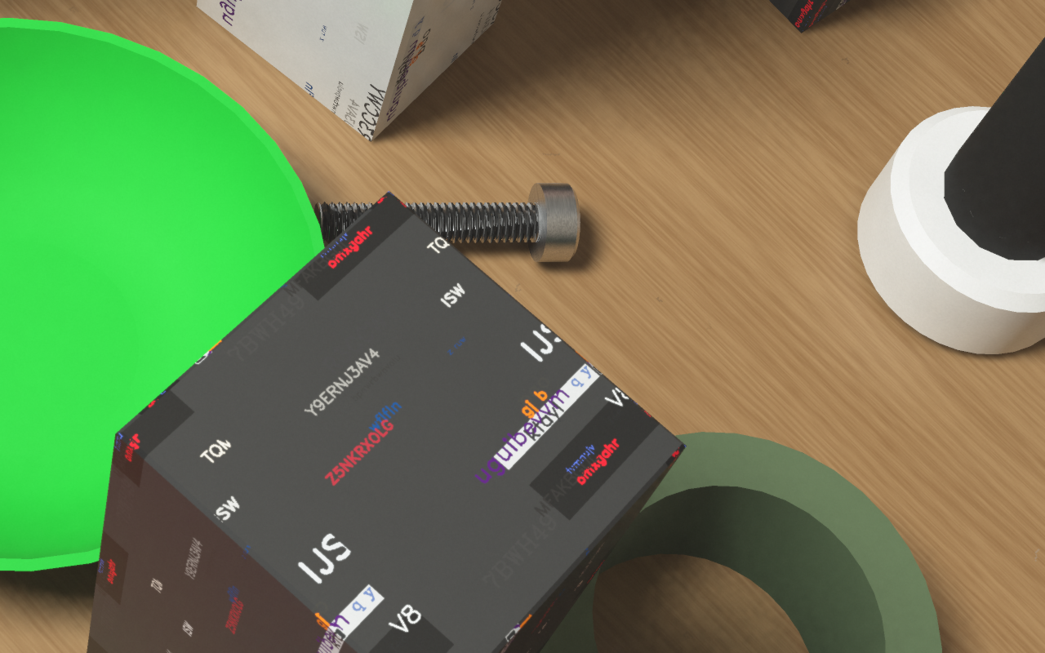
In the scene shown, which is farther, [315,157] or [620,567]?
[315,157]

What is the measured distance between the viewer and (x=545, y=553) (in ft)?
1.149

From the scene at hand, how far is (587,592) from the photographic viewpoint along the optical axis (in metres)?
0.510

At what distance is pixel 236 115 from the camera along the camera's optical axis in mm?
558

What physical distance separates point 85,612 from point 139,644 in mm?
123

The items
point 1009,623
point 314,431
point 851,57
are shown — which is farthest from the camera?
point 851,57

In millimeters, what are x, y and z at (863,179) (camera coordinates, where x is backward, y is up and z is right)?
(-648, 46, 106)

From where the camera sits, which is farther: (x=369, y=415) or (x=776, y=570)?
(x=776, y=570)

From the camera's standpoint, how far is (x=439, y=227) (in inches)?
23.19

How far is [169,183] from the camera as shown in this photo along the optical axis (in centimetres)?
57.3

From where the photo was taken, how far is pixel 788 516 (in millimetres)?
540

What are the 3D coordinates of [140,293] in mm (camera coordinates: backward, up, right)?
(-569, 9, -105)

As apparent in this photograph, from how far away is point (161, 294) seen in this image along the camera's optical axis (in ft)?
1.871

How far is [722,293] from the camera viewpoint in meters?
0.617

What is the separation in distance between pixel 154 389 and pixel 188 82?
8.3 centimetres

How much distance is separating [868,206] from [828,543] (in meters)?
0.132

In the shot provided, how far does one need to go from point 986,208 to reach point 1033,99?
0.043 m
